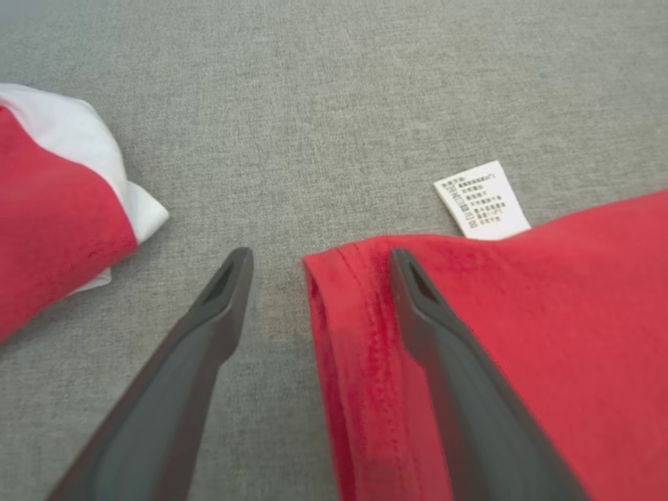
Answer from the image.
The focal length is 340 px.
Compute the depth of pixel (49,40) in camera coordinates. roughly 16.5 centimeters
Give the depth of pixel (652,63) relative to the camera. roughly 15.3 centimeters
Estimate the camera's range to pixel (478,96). roughly 14.4 centimeters
